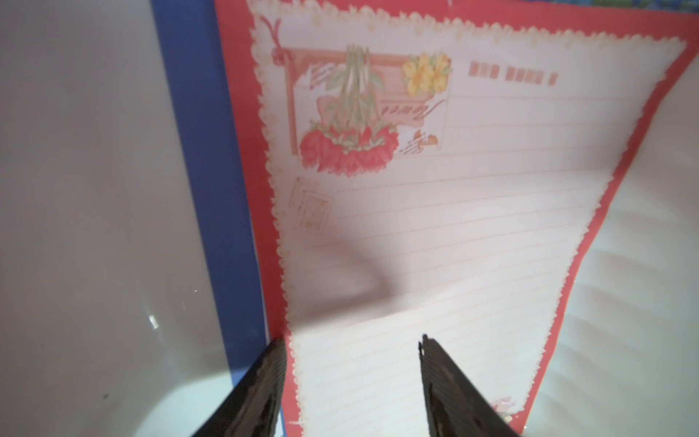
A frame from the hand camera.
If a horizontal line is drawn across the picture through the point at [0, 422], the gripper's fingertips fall above it.
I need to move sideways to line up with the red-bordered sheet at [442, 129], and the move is 31 millimeters to the right.
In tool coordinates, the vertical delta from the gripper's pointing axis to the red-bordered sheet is 75 millimeters up.
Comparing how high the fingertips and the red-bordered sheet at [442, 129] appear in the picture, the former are lower.
